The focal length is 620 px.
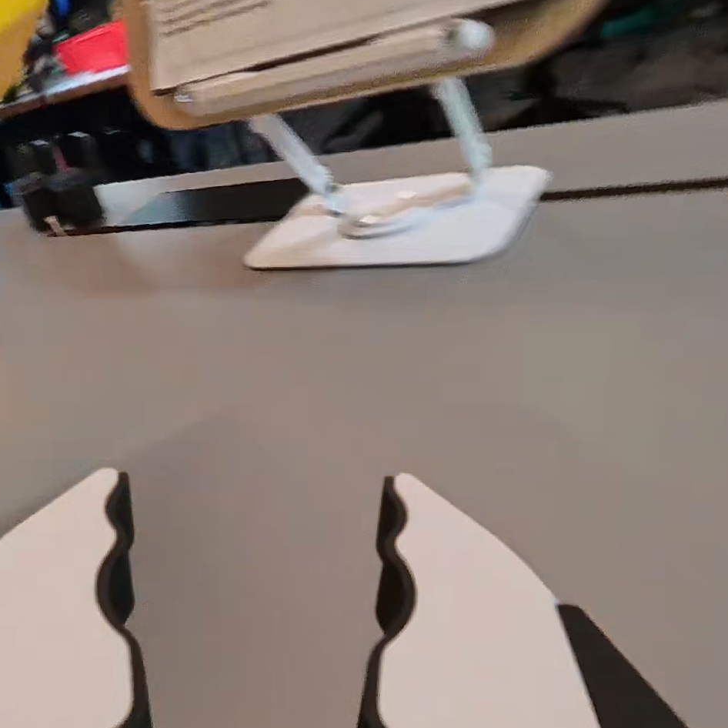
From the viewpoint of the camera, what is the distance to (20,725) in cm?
5.8

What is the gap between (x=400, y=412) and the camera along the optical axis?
36.1 cm

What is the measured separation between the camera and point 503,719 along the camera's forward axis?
7.0 centimetres

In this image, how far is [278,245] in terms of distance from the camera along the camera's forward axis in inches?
23.78

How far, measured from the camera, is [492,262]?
492 mm

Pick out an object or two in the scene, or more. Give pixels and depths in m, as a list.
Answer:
- white stand (399,221): 0.565 m
- bare grey table (319,381): 0.405 m

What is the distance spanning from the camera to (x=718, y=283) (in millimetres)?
410

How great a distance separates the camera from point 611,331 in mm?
391
